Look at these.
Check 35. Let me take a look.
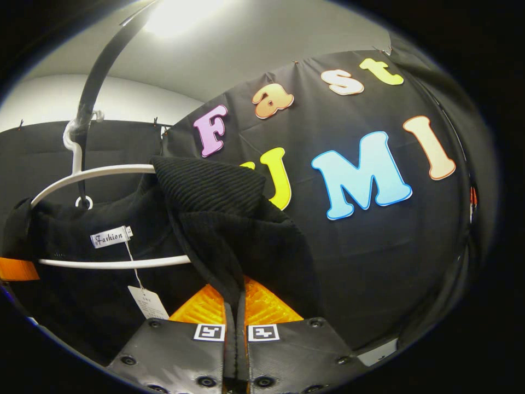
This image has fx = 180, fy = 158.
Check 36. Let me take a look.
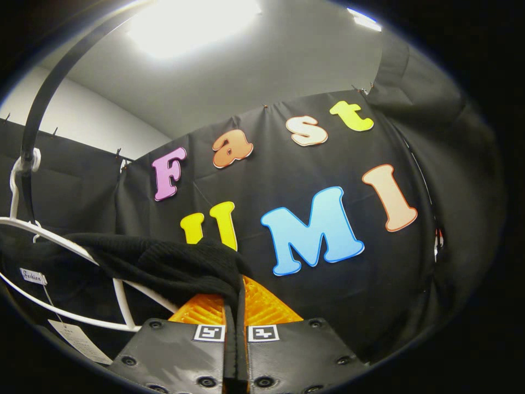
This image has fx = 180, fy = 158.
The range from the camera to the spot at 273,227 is 25.7 in.
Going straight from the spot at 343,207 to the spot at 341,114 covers 23.2 in.
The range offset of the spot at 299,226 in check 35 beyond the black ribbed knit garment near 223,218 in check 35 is 22.8 in.
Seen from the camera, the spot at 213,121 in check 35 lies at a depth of 37.7 in.
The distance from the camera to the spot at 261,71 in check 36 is 71.1 in.
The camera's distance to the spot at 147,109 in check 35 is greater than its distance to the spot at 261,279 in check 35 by 64.9 in.
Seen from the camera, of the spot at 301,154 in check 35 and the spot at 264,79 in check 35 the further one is the spot at 264,79 in check 35.
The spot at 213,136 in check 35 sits 37.3 in from the camera.
